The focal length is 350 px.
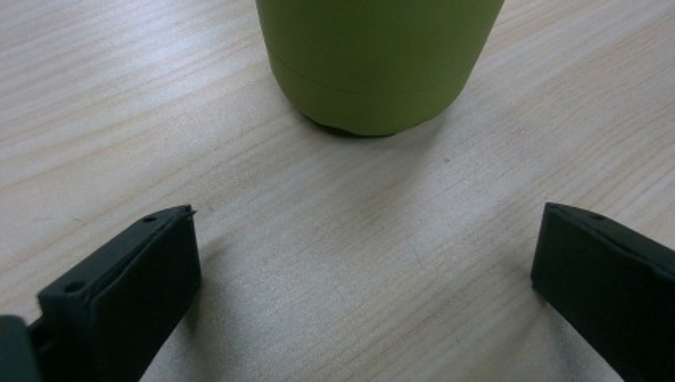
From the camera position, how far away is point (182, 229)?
75 mm

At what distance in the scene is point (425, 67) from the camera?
0.089 metres

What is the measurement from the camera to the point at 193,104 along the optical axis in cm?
12.5

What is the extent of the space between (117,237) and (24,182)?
73 millimetres

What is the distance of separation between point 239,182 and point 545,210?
8.7 cm

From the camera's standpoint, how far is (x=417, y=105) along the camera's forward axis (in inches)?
4.04

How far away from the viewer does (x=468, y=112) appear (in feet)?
0.410

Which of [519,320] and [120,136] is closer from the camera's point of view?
[519,320]

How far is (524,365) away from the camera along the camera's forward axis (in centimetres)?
8.7

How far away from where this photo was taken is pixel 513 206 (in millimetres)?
108

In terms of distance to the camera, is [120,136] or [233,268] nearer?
[233,268]

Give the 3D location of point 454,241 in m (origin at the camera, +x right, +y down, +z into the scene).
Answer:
(0.035, 0.015, 0.102)

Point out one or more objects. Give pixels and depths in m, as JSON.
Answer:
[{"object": "green bottle", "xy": [374, 67], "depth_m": 0.087}]

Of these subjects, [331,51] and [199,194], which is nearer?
[331,51]

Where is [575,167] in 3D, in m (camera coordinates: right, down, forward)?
(0.079, -0.008, 0.115)

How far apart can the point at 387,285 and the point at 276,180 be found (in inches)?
1.86

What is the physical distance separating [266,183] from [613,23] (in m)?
0.163

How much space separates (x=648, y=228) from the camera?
0.105m
